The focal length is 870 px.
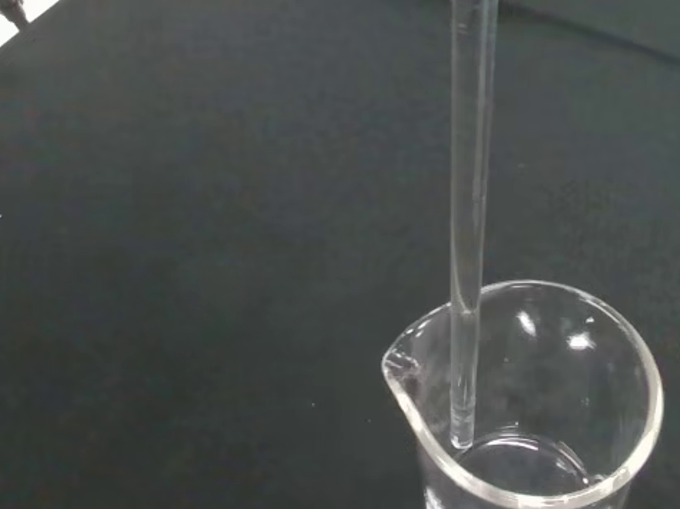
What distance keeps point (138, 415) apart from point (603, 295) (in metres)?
0.195

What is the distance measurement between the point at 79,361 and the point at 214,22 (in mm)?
221

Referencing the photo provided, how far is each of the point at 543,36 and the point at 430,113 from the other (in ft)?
0.260

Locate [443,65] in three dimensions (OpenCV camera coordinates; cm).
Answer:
(5.4, -9.9, 45.5)

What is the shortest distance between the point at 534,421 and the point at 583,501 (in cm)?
9.0

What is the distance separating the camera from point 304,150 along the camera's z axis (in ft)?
1.411

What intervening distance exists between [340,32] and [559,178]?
15.6cm

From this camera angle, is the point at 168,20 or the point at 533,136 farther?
the point at 168,20

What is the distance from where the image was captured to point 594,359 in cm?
25.5

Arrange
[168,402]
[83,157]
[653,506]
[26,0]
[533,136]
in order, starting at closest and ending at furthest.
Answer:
1. [653,506]
2. [168,402]
3. [533,136]
4. [83,157]
5. [26,0]

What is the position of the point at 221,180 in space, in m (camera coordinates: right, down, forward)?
(-0.057, -0.036, 0.425)

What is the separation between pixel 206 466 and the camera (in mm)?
336

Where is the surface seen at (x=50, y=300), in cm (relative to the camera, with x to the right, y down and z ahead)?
(-12.8, 2.1, 39.4)

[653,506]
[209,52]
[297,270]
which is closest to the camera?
[653,506]

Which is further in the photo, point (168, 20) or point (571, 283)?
point (168, 20)

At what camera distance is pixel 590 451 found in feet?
0.955

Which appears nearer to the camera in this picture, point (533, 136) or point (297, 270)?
point (297, 270)

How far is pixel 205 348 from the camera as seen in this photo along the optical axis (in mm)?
368

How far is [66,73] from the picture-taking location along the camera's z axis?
48.7cm

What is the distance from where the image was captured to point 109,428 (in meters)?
0.352

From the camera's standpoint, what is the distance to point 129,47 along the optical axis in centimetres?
49.4

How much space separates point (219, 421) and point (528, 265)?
14.4 cm

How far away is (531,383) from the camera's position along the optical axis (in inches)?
11.23
